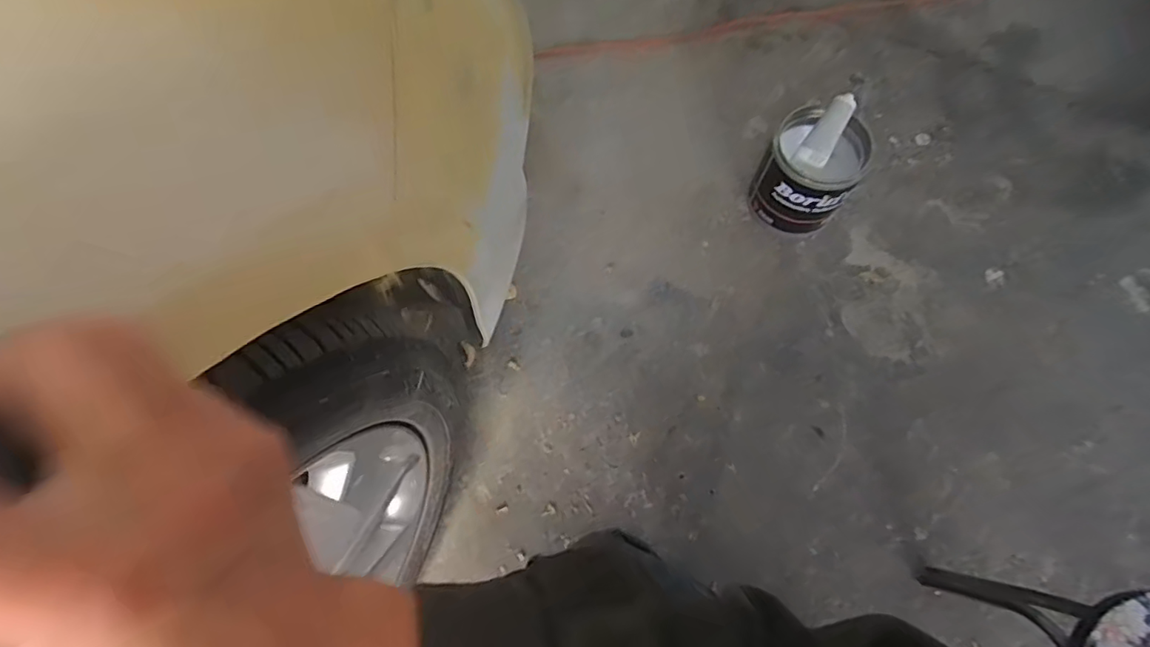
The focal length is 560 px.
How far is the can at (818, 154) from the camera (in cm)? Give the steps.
Edge pixels: (855, 95), (772, 227)
Real size ≈ 25.8 cm
Size in the image = √((855 - 772)² + (227 - 95)²) = 156 px
Distance = focal length · real size / size in the image = 560 · 25.8 / 156 = 92.6 cm
